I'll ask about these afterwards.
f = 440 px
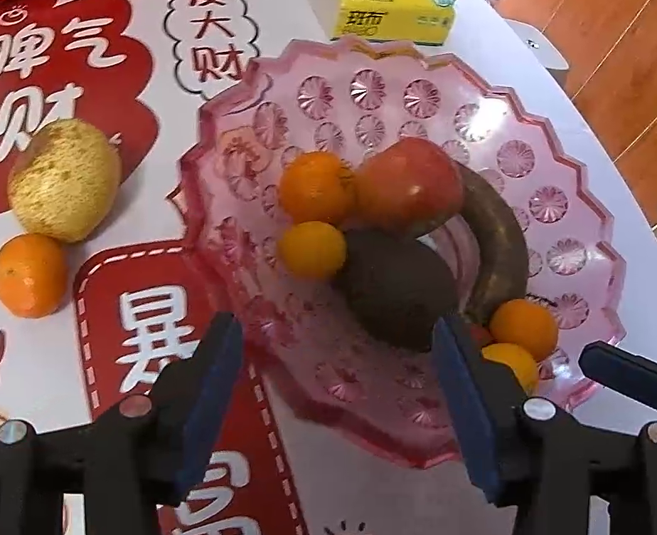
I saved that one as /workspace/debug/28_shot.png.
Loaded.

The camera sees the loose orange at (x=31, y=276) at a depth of 0.184 meters.
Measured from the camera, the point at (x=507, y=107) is 0.298 meters away.
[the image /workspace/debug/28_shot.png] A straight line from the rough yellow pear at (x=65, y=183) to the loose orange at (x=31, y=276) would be 0.051 meters long.
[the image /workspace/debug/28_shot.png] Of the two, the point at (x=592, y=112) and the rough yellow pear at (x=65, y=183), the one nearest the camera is the rough yellow pear at (x=65, y=183).
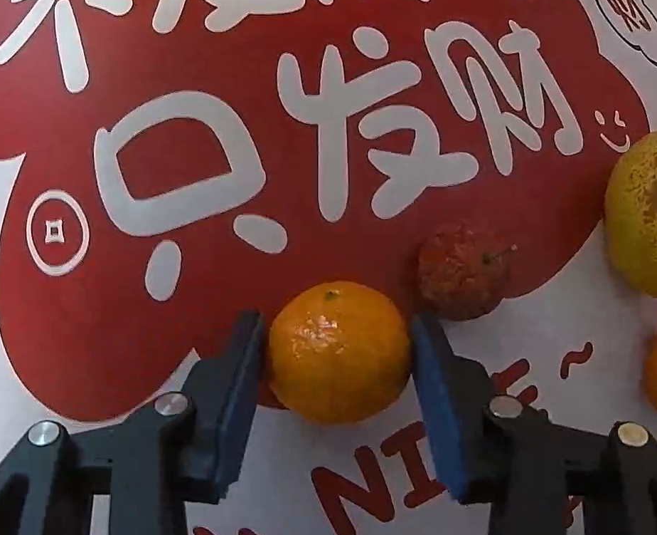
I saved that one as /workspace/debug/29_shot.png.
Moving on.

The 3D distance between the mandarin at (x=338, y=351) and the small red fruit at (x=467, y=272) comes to 0.048 meters.
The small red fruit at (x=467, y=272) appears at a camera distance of 0.128 meters.
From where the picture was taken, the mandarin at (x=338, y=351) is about 0.106 meters away.
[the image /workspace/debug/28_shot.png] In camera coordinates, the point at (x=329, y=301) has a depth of 0.236 meters.
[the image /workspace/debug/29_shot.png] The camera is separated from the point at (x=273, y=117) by 0.150 meters.
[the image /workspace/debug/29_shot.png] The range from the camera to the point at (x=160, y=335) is 0.133 meters.
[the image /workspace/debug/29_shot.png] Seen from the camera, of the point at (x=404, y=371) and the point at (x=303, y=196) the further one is the point at (x=303, y=196).
